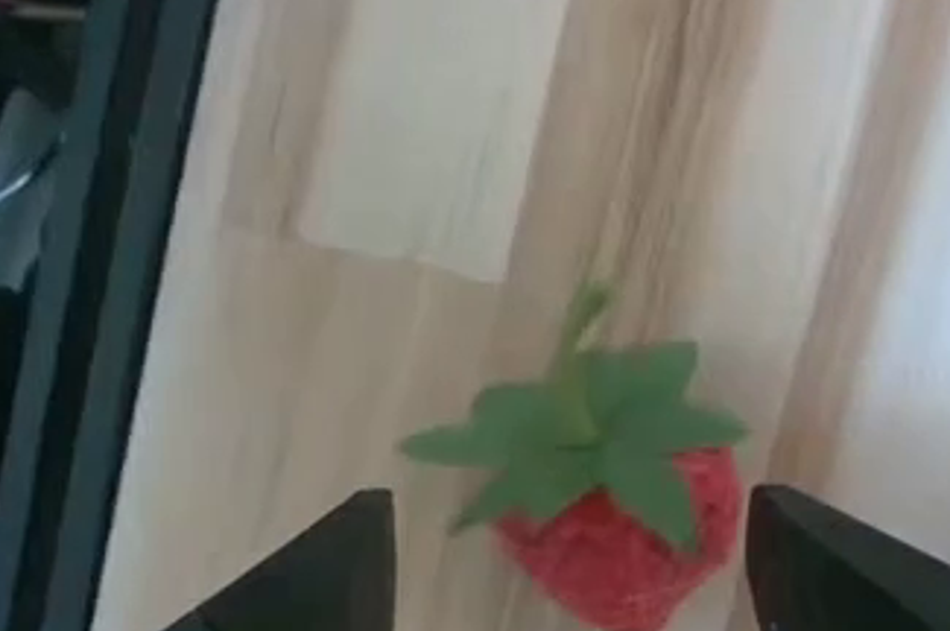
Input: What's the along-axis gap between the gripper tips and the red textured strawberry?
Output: About 0.5 cm, forward only.
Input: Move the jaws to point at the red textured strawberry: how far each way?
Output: 0.5 cm right and 0.0 cm up to line up with the red textured strawberry.
